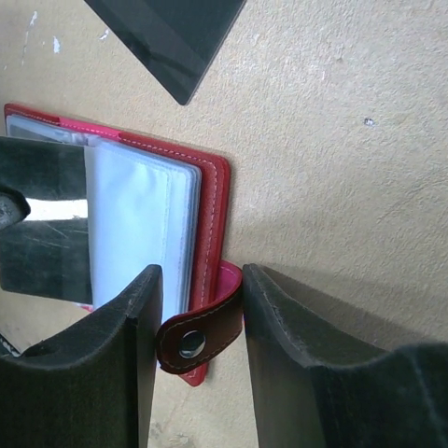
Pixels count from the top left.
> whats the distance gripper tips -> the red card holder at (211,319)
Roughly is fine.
~21 mm.
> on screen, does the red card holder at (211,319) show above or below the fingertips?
Below.
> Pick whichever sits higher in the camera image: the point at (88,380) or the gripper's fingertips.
The gripper's fingertips.
